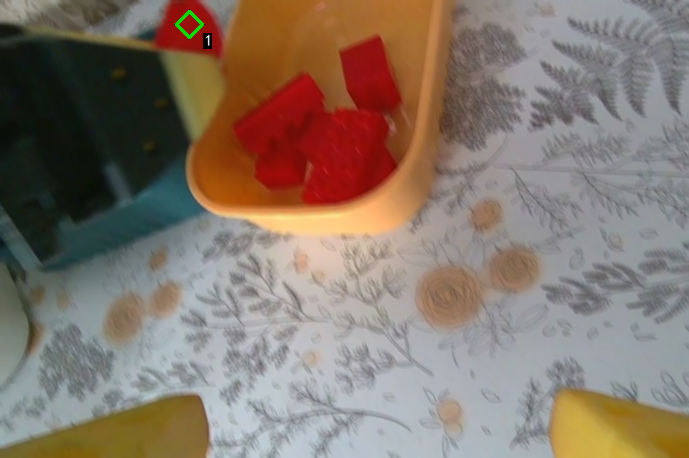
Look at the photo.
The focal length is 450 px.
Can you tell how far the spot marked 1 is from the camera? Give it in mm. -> approx. 187 millimetres
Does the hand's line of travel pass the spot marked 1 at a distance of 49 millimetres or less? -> nope
